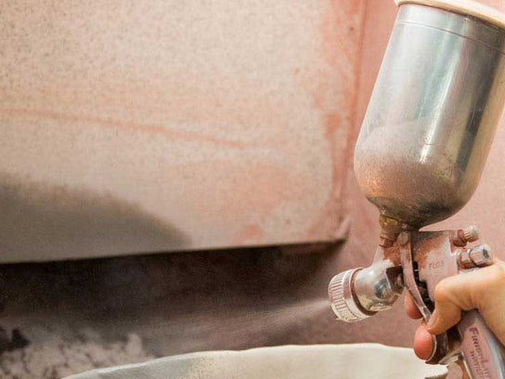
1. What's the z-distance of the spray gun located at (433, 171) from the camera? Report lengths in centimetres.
90.3 cm
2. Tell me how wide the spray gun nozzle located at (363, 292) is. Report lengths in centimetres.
3.9 cm
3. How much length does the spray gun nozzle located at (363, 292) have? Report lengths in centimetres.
5.6 cm
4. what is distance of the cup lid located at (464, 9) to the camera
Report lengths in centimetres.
89.3 cm
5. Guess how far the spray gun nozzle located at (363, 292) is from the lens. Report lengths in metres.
0.949 m
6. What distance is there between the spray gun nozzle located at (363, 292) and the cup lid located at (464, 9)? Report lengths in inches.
8.8 in
